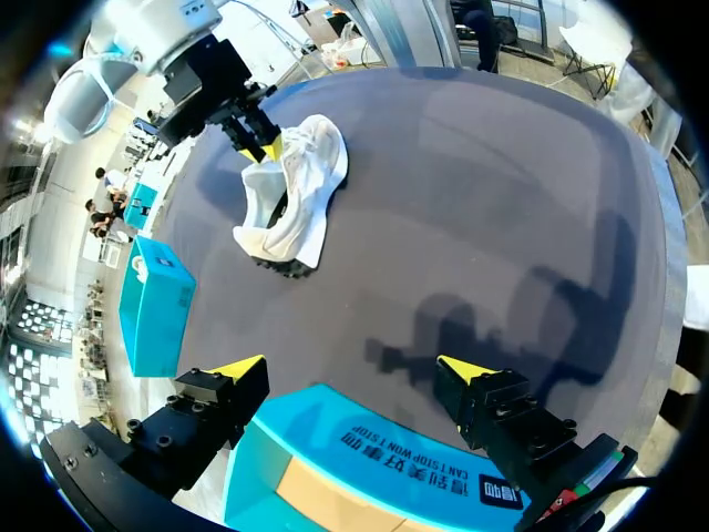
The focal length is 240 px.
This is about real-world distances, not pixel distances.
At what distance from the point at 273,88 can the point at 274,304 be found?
0.30 m

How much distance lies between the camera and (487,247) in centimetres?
24.8

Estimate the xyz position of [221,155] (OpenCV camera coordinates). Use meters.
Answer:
(-0.423, -0.373, 0.602)

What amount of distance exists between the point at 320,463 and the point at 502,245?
29.4 centimetres

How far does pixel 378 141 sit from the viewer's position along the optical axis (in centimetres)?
34.9

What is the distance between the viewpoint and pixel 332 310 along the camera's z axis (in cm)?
31.5

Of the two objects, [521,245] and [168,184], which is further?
[168,184]

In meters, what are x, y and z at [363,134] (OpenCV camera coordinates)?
(0.021, -0.243, 0.365)

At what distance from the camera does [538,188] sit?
0.23 metres

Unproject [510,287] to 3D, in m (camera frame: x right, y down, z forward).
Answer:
(0.183, 0.019, 0.227)

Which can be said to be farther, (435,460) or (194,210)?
(194,210)

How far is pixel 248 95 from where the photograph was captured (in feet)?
0.56

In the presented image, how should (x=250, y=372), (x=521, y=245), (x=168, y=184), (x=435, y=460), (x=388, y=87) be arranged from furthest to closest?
(x=168, y=184), (x=388, y=87), (x=521, y=245), (x=435, y=460), (x=250, y=372)

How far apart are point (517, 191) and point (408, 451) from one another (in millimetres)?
339

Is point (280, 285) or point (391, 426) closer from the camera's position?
point (391, 426)

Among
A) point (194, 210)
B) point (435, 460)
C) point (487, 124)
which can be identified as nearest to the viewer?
point (435, 460)

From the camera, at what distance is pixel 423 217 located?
0.29 meters

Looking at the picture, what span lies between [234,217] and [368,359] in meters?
0.41

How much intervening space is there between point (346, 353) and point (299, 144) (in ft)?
0.96

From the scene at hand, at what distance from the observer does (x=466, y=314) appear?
0.24 m

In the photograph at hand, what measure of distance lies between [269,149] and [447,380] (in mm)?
290

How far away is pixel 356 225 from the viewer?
0.33 m

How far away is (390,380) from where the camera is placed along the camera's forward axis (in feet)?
0.86
